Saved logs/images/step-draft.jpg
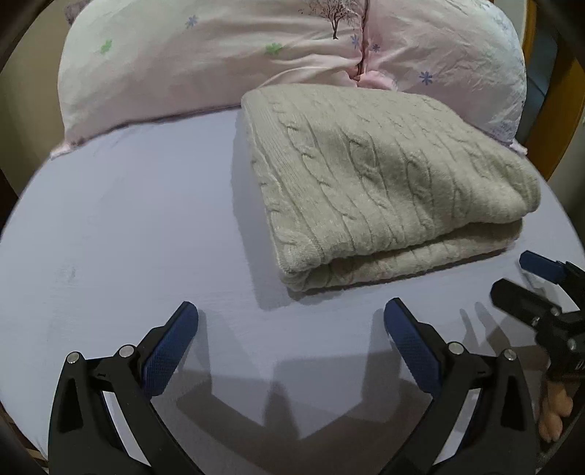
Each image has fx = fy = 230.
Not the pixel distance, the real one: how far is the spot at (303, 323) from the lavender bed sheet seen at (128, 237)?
Approximately 5 inches.
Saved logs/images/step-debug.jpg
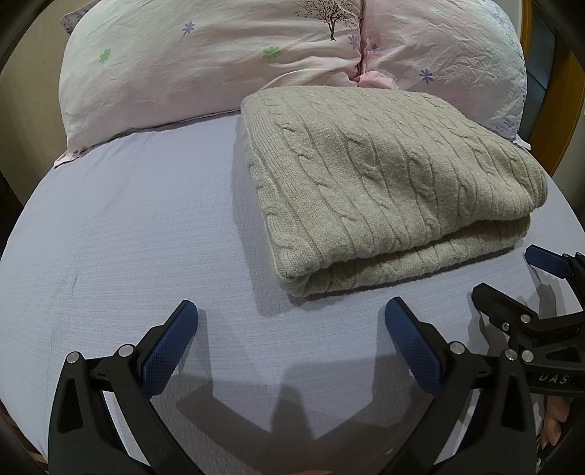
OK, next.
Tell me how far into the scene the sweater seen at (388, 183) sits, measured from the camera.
Approximately 4 inches.
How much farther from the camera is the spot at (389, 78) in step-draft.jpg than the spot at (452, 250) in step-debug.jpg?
6 inches.
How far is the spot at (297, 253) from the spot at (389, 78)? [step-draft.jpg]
Approximately 13 inches.
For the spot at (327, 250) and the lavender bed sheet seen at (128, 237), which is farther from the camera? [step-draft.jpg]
The lavender bed sheet seen at (128, 237).
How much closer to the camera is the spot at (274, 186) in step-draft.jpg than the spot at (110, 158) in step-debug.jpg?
4 inches.
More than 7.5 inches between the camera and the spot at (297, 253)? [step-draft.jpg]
Nope.
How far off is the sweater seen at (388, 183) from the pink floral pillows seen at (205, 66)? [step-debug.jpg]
Approximately 10 inches.
